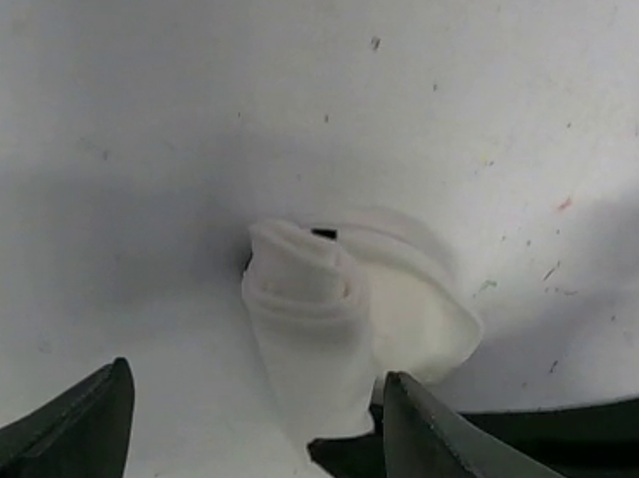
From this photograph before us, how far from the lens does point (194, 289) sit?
0.188 metres

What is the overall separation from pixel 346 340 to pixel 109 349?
0.215ft

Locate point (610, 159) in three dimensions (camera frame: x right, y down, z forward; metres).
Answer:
(0.103, -0.028, 0.248)

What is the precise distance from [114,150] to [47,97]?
1.9cm

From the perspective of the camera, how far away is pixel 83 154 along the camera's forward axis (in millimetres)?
158

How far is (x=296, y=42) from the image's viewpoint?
17.3 cm

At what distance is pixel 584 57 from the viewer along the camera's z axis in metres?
0.222

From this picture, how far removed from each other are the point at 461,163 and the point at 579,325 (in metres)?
0.112

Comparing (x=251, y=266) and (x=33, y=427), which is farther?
(x=251, y=266)

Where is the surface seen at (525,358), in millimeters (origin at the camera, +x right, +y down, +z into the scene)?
(84, 49, 277)

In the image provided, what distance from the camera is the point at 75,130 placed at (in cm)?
15.5

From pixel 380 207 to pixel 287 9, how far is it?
0.217ft

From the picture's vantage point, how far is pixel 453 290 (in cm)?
22.8

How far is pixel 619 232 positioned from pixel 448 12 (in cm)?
12.9

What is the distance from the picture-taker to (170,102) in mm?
163

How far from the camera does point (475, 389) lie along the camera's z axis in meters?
0.271

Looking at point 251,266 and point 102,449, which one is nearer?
point 102,449

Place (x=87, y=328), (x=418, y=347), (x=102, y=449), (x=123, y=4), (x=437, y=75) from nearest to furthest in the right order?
(x=102, y=449)
(x=123, y=4)
(x=87, y=328)
(x=437, y=75)
(x=418, y=347)

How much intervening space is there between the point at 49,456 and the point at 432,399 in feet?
0.211

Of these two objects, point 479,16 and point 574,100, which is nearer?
point 479,16

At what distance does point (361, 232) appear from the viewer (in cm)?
20.8

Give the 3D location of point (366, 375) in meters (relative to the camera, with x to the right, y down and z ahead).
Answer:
(0.013, 0.039, 0.193)

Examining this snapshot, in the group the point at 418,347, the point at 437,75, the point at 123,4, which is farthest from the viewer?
the point at 418,347
